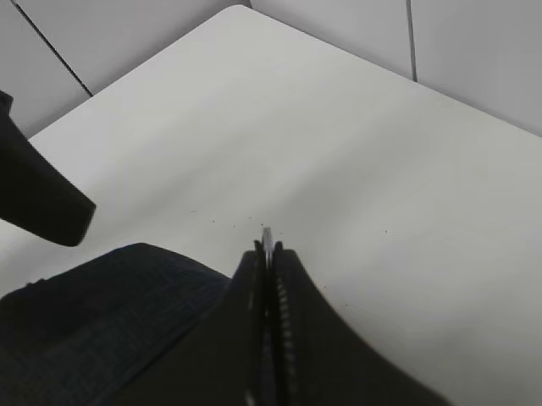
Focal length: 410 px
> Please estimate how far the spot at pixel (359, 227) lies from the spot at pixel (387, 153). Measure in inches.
3.3
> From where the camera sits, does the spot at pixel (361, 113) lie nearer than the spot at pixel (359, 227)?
No.
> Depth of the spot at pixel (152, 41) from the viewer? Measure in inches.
26.9
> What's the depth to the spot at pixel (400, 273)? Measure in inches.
12.2
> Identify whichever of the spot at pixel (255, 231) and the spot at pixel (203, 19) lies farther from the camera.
spot at pixel (203, 19)
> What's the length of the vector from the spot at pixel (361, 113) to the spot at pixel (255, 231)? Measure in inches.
6.6
